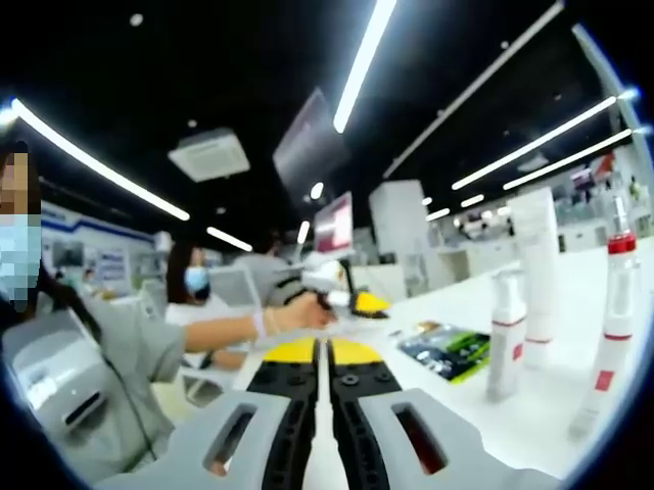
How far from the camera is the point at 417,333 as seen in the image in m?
0.362

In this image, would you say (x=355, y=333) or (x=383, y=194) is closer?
(x=355, y=333)

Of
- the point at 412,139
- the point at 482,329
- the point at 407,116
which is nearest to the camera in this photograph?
the point at 482,329

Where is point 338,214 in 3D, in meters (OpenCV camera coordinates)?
(0.064, -0.128, 0.940)

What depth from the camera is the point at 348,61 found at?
1736mm

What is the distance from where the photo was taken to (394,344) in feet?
1.111

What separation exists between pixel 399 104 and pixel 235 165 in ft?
8.458

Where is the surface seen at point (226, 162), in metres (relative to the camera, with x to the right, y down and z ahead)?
(-1.436, -1.201, 2.813)

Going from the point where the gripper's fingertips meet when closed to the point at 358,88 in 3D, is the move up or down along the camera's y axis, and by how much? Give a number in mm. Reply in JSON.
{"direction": "up", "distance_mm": 1629}

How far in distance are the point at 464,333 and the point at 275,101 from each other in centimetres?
288.8

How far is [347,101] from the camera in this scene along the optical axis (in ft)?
6.482

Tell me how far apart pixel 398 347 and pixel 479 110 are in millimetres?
3913

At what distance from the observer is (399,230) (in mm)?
4446

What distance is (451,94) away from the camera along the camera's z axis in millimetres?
2115

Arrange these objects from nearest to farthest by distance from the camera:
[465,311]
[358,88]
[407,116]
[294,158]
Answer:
[465,311]
[294,158]
[358,88]
[407,116]

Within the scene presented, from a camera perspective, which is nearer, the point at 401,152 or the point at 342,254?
the point at 342,254

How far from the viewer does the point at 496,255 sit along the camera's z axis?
6.910 ft

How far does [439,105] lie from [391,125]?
87.1 cm

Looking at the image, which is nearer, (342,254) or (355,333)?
(355,333)

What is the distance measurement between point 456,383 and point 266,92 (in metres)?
2.859

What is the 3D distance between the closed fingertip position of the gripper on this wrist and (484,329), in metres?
0.316

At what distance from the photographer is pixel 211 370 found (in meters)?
0.610

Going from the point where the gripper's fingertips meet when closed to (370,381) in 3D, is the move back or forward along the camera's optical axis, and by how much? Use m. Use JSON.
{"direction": "back", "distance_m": 0.060}

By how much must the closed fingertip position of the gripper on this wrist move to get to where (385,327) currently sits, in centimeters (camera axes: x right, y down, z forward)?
(12.5, 12.8, 31.5)

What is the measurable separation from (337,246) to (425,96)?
9.222 ft

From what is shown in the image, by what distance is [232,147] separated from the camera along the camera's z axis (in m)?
2.521

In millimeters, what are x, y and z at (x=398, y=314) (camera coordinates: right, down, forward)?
(190, 181, 515)
